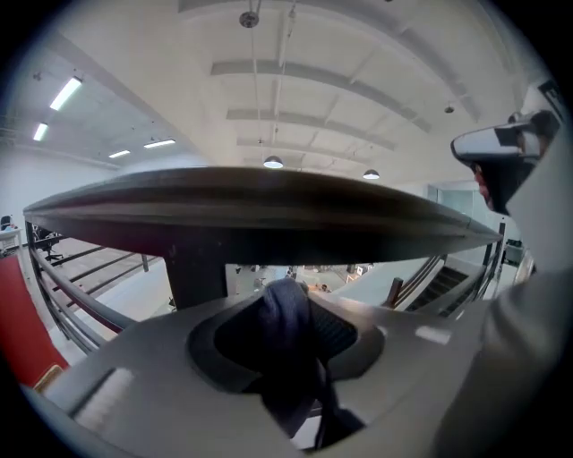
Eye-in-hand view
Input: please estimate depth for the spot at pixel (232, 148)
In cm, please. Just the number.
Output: 392.6
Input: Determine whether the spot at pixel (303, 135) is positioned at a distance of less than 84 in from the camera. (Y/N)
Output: N
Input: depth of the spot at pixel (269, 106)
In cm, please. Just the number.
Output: 263.4
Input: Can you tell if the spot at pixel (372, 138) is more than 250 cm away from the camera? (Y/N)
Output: Y
